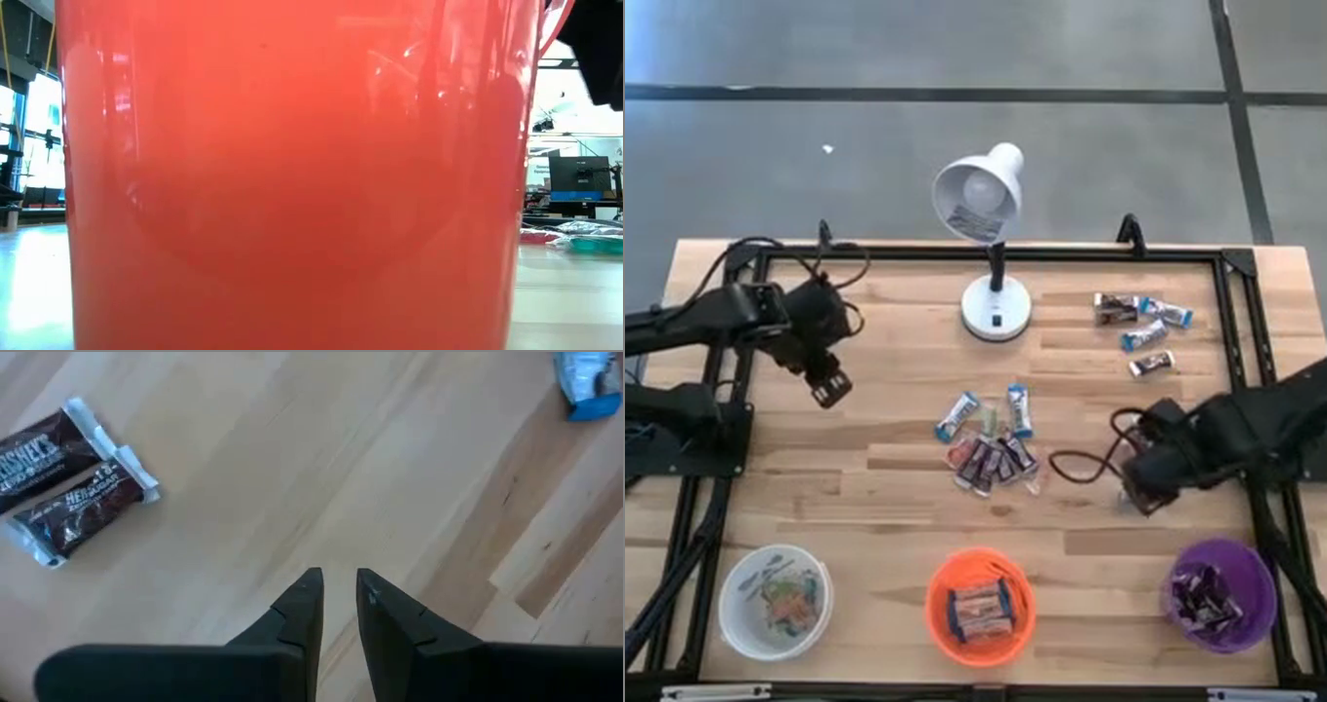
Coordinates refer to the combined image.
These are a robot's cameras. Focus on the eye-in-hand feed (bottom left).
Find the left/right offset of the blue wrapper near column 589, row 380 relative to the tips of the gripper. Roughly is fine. Right by 15 cm
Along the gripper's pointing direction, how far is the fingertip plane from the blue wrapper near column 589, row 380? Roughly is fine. 11 cm
